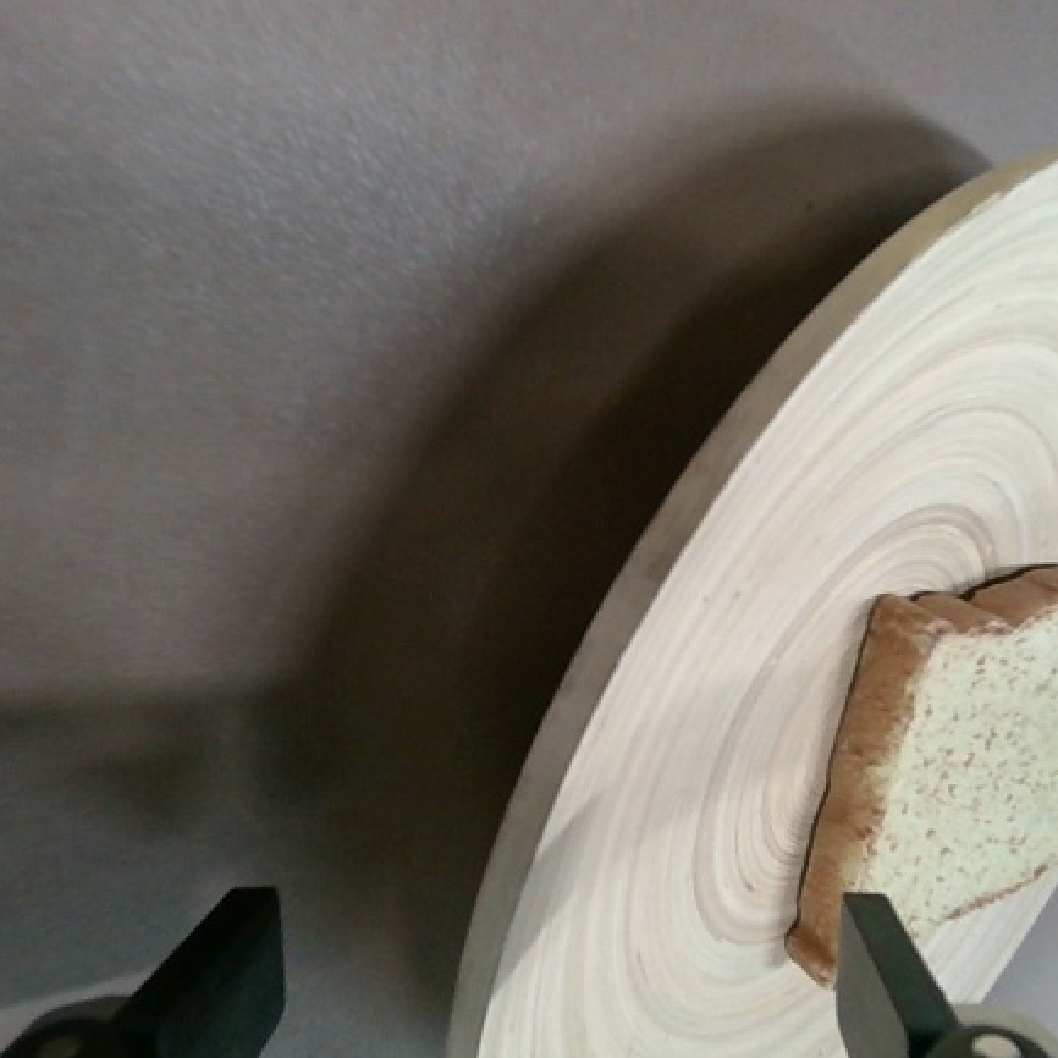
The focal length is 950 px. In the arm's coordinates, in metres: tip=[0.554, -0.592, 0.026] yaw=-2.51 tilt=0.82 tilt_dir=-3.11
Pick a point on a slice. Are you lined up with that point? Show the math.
Slice: pixel (998, 712)
Spot straight below the gripper: (555, 944)
Offset right in the picture ≈ 0.145 m
Offset up in the picture ≈ -0.019 m, after correcting for the viewing angle (in raw pixels, the point is above the landing spot)
Picture right, in the arm's axes = (cos(yaw), sin(yaw)) = (cos(-2.51), sin(-2.51)) = (-0.807, -0.590)
Picture up, in the arm's axes = (-sin(yaw), cos(yaw)) = (0.590, -0.807)
Move = offset right × picture right + offset up × picture up = 0.145 × (-0.807, -0.590) + (-0.019) × (0.590, -0.807) = (-0.128, -0.070) m
New position = tip + move = (0.554, -0.592) + (-0.128, -0.070) = (0.426, -0.662) m
Distance to move = √((-0.128)² + (-0.070)²) = 0.146 m
Lined up (within 0.02 m)? 0.146 ≥ 0.02, so no
